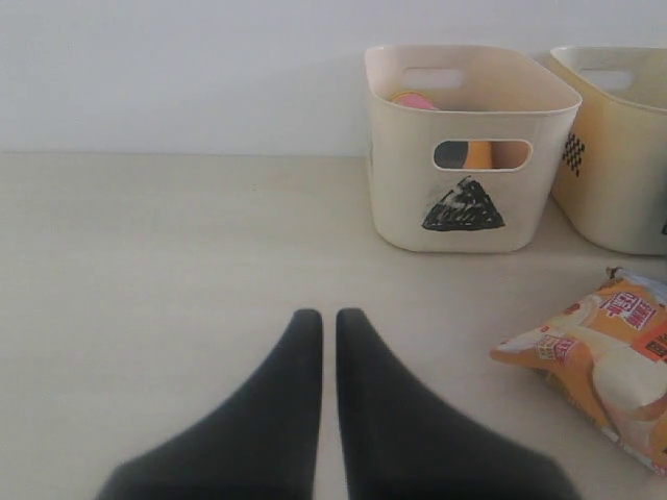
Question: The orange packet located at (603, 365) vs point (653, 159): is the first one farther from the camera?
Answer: No

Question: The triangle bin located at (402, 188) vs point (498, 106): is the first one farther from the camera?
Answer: No

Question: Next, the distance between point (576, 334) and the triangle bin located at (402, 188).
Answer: About 18.5 centimeters.

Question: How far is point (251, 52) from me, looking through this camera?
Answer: 62.1 centimeters from the camera.

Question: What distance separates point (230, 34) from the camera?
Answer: About 61.0 centimeters from the camera.

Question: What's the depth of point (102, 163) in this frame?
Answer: Depth: 65.6 centimeters.

